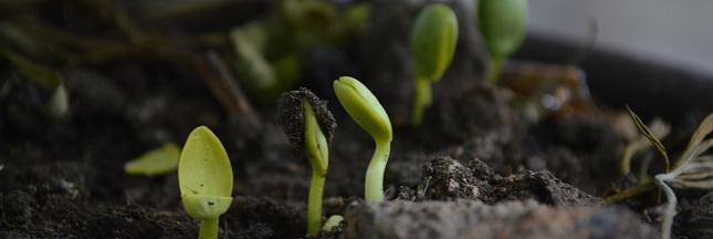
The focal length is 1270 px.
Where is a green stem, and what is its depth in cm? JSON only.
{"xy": [315, 204], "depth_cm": 35.3}
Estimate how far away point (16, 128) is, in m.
0.465
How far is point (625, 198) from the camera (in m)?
0.372
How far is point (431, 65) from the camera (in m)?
0.430
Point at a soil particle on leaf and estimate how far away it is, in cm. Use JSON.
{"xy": [296, 116], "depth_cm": 33.3}
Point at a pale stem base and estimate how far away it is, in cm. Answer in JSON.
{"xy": [377, 172], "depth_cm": 34.1}
